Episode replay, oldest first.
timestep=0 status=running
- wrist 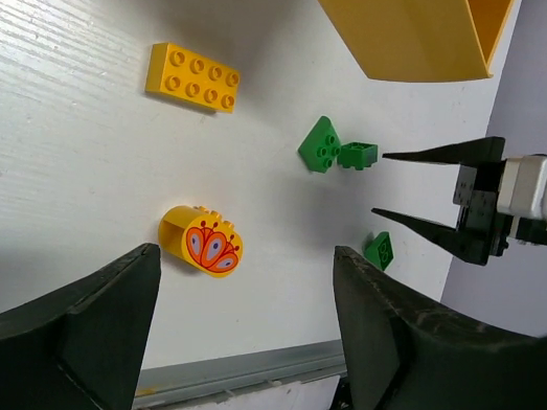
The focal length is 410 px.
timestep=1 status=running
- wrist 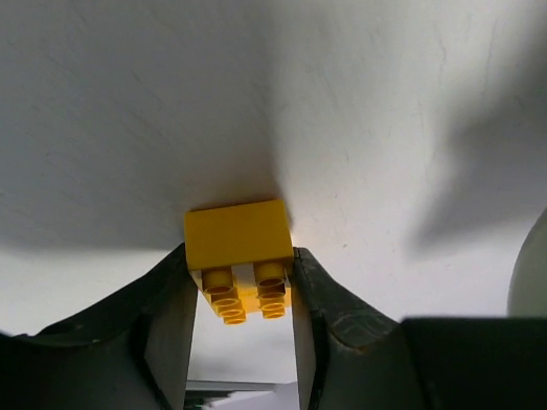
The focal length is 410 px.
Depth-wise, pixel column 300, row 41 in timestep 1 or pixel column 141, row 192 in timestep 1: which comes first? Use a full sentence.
Depth-wise, of pixel column 300, row 41 in timestep 1 and pixel column 141, row 192 in timestep 1, the nearer is pixel column 300, row 41 in timestep 1.
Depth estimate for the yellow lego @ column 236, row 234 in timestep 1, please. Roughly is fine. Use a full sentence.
The yellow lego @ column 236, row 234 in timestep 1 appears at a camera distance of 125 millimeters.
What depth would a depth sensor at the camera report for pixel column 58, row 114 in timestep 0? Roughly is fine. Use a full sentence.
The distance between the lens and pixel column 58, row 114 in timestep 0 is 236 millimeters.
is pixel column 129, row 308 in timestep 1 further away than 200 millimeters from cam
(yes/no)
no
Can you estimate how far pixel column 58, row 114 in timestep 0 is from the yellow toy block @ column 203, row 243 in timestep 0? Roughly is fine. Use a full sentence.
Taking depth into account, the yellow toy block @ column 203, row 243 in timestep 0 and pixel column 58, row 114 in timestep 0 are 127 millimeters apart.
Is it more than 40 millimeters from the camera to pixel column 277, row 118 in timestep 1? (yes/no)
yes
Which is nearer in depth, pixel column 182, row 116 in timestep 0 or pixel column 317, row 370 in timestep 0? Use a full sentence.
Of pixel column 182, row 116 in timestep 0 and pixel column 317, row 370 in timestep 0, nearest the camera position is pixel column 182, row 116 in timestep 0.
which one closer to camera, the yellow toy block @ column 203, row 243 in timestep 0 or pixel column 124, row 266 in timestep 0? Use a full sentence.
Of the two, the yellow toy block @ column 203, row 243 in timestep 0 and pixel column 124, row 266 in timestep 0, the one nearest the camera is pixel column 124, row 266 in timestep 0.
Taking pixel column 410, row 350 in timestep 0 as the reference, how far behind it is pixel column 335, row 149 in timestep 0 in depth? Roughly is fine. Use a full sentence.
Subtracting the depth of pixel column 410, row 350 in timestep 0 from that of pixel column 335, row 149 in timestep 0 gives 333 millimeters.
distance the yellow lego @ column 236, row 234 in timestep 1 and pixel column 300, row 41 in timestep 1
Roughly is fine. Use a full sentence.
distance from the yellow lego @ column 236, row 234 in timestep 1 to pixel column 300, row 41 in timestep 1 is roughly 63 millimeters
